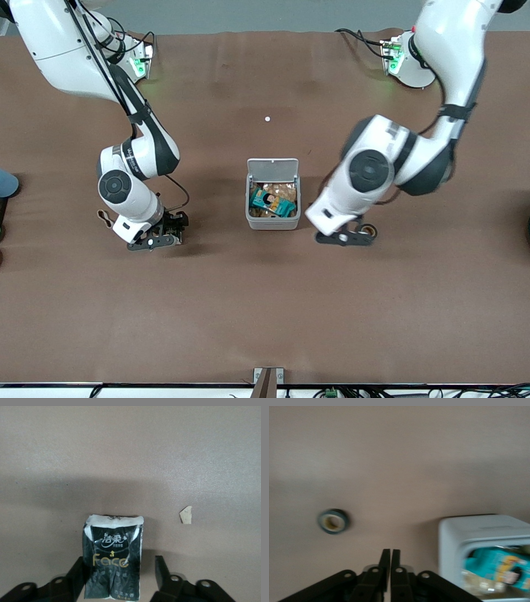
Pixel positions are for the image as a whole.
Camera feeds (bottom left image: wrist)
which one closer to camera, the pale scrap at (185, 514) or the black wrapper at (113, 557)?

the black wrapper

